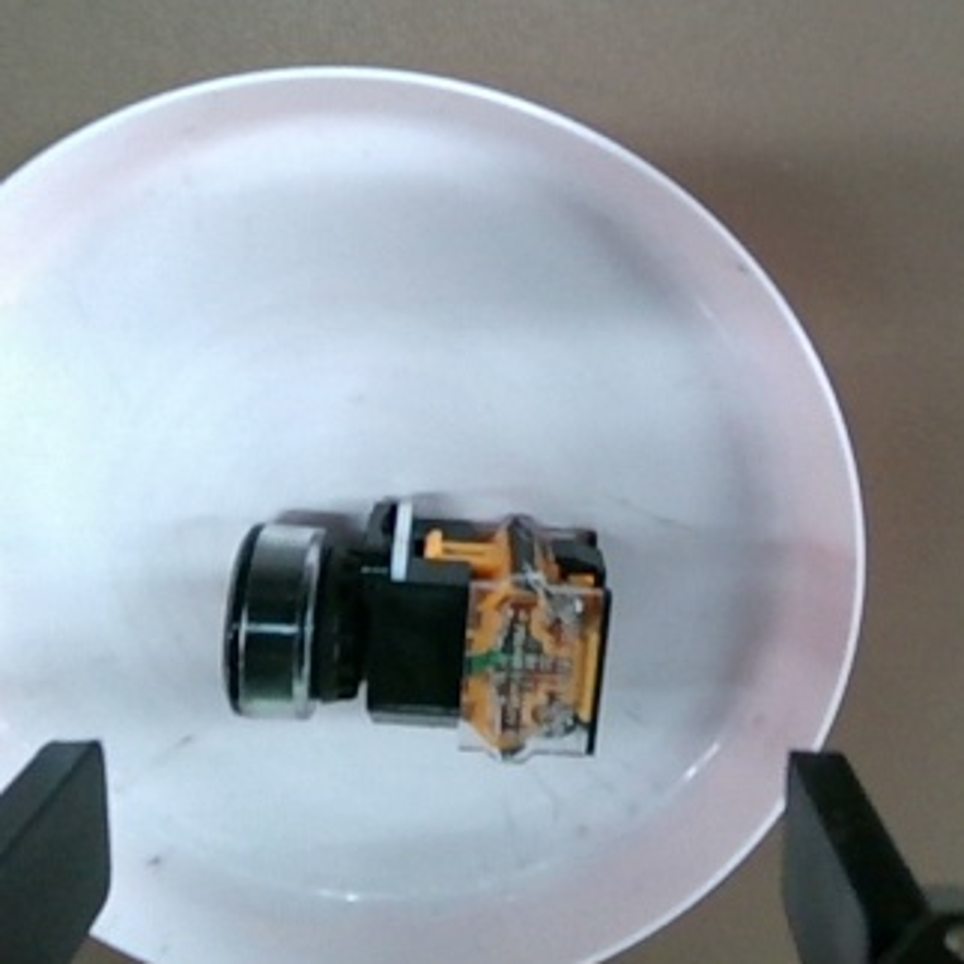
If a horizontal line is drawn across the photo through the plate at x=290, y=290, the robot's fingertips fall below it.
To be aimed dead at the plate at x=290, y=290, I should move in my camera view up.
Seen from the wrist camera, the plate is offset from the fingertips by 33 millimetres to the left.
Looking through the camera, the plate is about 214 millimetres away.
